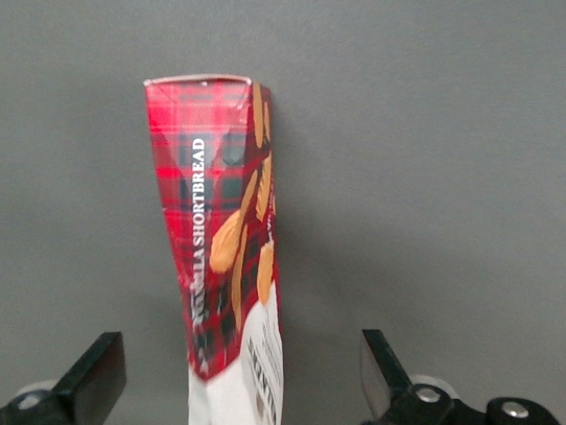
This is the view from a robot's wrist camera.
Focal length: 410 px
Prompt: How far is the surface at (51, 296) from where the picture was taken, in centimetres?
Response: About 28.1 cm.

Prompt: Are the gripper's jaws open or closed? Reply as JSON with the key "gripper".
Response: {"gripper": "open"}

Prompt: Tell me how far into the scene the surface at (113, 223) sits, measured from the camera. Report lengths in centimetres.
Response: About 26.8 cm.

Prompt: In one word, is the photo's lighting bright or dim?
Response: Dim

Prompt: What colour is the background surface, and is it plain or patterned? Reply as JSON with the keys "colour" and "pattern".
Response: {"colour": "grey", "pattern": "plain"}

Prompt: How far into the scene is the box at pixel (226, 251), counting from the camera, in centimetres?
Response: About 16.0 cm.

